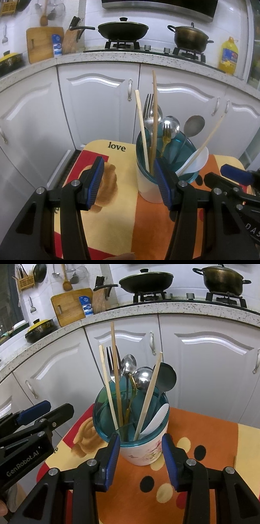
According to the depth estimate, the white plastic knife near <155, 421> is sixteen centimetres from the camera.
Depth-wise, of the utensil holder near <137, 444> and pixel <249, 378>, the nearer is the utensil holder near <137, 444>.
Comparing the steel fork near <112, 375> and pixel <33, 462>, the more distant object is the steel fork near <112, 375>.
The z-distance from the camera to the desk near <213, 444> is twenty-three centimetres.
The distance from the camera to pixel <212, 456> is twenty-one centimetres.
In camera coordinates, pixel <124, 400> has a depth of twenty-four centimetres.
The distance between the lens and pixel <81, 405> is eighty-one centimetres.
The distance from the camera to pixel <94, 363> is eighty-three centimetres.
